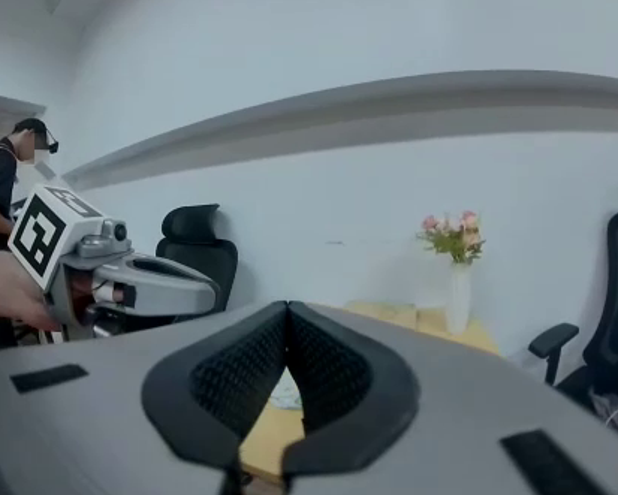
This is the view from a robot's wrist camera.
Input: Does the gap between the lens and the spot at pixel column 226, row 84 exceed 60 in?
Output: No.
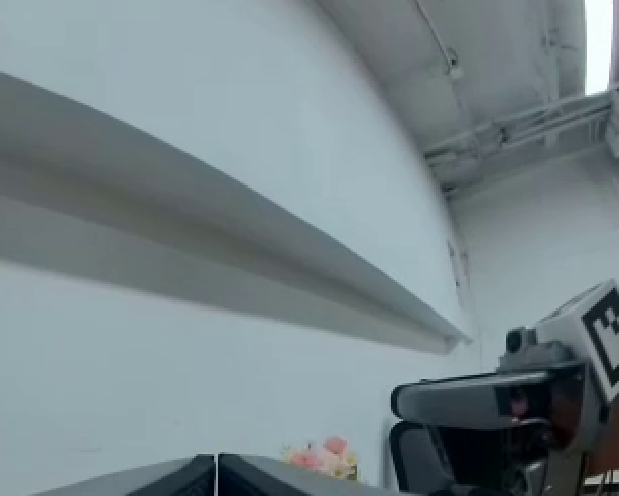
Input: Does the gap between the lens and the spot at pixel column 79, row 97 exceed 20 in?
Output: No.
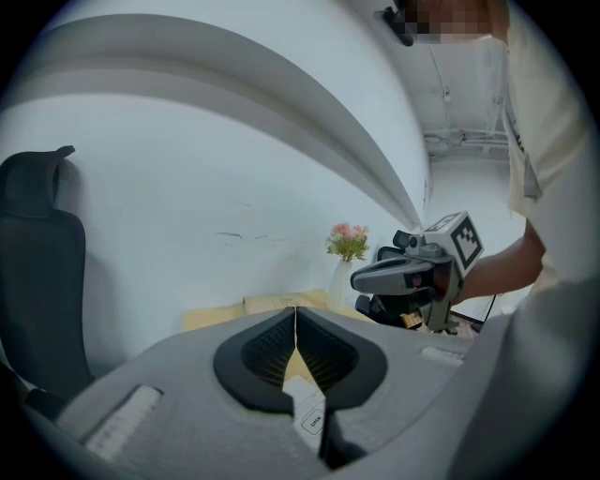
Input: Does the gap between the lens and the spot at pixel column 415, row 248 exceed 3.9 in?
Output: Yes.
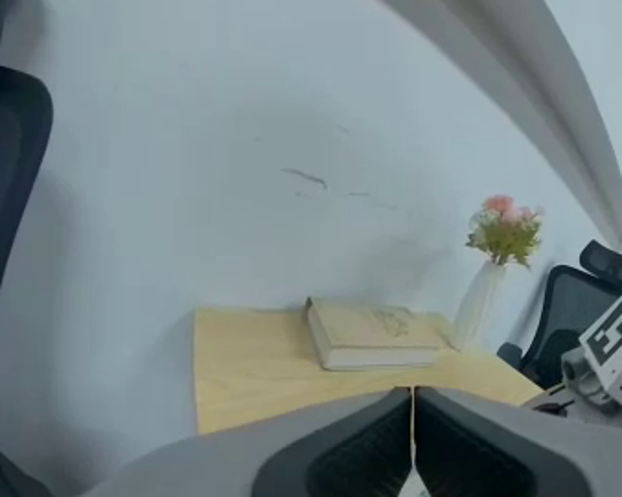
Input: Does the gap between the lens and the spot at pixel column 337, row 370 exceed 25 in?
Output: No.
